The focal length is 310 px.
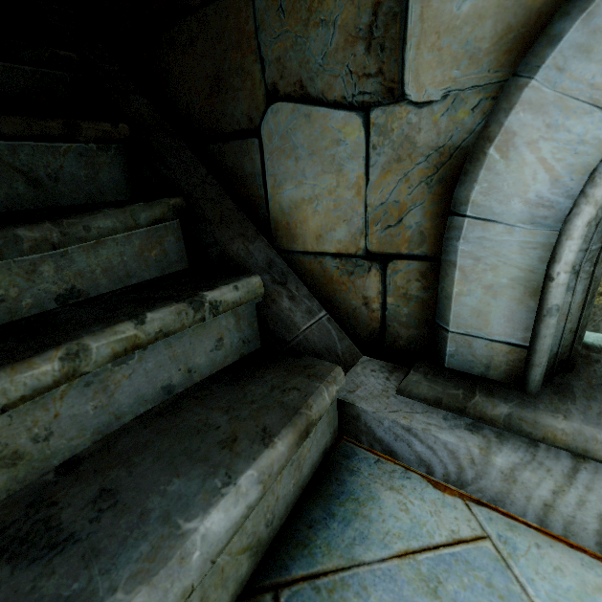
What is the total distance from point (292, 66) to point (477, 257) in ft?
2.88

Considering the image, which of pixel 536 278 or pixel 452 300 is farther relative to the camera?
pixel 452 300

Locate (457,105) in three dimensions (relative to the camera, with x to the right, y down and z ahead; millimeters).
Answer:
(418, -522, 816)

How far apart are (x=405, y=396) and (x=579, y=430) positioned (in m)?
0.42

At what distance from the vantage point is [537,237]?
77cm

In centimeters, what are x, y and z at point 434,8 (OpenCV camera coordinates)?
(34, -74, 78)

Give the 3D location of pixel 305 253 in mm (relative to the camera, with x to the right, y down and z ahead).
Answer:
(21, -199, 1278)

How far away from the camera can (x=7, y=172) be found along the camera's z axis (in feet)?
3.16

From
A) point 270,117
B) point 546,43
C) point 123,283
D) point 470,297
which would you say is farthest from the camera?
point 270,117

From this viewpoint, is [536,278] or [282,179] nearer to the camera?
[536,278]

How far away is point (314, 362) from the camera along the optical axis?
1.00 meters

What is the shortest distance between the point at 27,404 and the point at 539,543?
1.15 m

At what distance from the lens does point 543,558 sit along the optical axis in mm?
668

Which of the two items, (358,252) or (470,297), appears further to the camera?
(358,252)

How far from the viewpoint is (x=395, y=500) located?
81 centimetres

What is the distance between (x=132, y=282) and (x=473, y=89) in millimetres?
1162

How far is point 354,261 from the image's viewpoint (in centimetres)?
116

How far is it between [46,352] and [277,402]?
527 millimetres

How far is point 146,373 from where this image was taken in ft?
2.67

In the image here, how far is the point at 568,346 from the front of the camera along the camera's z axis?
0.92 metres

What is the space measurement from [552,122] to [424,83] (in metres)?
0.34

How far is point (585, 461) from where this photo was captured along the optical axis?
71cm

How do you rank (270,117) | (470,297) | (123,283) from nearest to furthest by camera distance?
(470,297) < (123,283) < (270,117)
